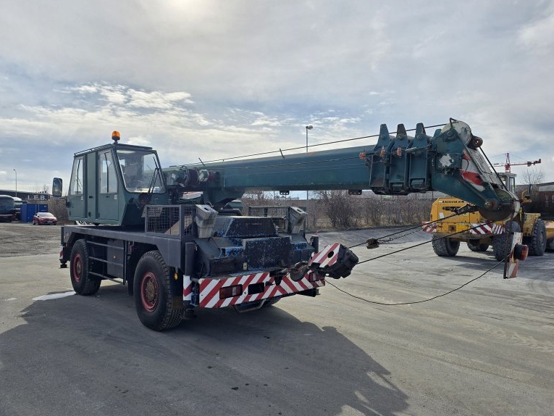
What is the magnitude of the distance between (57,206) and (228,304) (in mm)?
41834

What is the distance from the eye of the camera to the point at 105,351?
206 inches

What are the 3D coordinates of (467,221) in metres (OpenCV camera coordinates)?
(6.02, 0.42, 13.38)

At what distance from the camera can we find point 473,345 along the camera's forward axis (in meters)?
5.44

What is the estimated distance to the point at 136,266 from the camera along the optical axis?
6.73 meters

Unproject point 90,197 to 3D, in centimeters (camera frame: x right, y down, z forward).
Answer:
(-366, -21, 838)

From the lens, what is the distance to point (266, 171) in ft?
21.8

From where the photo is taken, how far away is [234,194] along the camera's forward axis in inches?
294

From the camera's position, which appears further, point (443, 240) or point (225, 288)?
point (443, 240)

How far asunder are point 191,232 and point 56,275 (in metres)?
7.22

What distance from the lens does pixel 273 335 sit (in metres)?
5.81

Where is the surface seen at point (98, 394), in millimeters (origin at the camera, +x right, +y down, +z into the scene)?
(-1692, 1772, 4074)

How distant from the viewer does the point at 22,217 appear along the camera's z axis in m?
44.8

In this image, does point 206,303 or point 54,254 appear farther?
point 54,254

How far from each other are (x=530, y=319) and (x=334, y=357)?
3729mm

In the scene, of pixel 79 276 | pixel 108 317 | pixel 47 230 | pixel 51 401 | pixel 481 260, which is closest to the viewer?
pixel 51 401

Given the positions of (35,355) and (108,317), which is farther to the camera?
(108,317)

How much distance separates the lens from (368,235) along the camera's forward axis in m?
24.3

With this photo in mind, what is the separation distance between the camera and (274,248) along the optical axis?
20.1ft

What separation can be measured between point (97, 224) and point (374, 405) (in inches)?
258

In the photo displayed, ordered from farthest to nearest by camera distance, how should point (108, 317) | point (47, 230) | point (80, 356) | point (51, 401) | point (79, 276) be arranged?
point (47, 230) > point (79, 276) > point (108, 317) > point (80, 356) > point (51, 401)

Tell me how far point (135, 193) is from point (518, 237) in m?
5.94

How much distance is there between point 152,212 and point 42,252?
12.8 meters
